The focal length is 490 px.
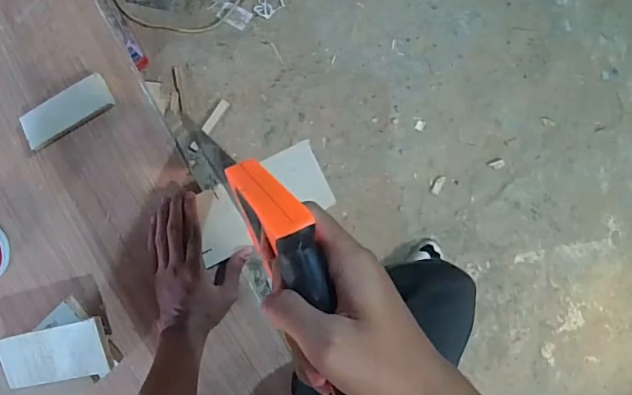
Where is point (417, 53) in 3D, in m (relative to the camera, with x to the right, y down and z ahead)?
(0.292, -0.416, 1.344)

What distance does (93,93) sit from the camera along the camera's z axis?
0.54 m

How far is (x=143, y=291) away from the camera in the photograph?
570mm

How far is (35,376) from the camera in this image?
0.51m

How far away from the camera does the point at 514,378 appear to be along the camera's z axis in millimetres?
1455

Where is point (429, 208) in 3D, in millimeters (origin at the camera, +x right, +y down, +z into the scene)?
(320, 23, 1377)

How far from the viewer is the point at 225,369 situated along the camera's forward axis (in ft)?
1.91

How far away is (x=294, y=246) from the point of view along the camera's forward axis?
0.826 feet

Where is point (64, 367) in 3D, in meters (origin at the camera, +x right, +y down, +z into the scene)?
(-0.304, 0.198, 0.513)

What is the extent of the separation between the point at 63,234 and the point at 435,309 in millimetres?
544

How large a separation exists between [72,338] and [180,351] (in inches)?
5.72

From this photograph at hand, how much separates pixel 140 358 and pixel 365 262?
1.443 feet

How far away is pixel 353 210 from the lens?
53.98 inches

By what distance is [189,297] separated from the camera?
0.53 meters

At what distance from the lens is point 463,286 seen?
762 mm
